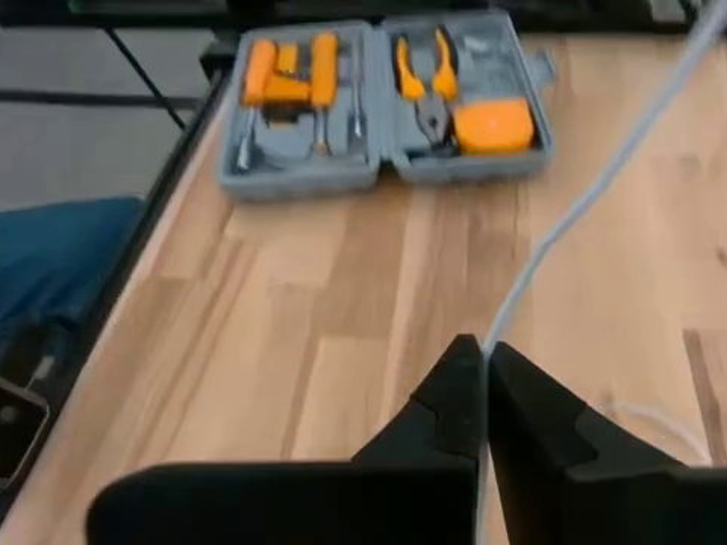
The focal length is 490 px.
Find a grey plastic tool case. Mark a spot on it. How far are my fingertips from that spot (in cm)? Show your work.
Where the fingertips would meet: pixel (484, 358), depth ≈ 10.9 cm
Grey plastic tool case: pixel (511, 76), depth ≈ 41.3 cm
Ahead = object depth - fingertip depth = 41.3 - 10.9 = 30.4 cm
Right of the fingertips ≈ 5.2 cm
Down from the fingertips ≈ -18.6 cm
Total distance = √(ahead² + right² + down²) = √(30.4² + 5.2² + (-18.6)²) = 36.0 cm
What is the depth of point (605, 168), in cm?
37.3
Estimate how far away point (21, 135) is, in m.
1.541
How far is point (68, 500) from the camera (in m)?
0.249
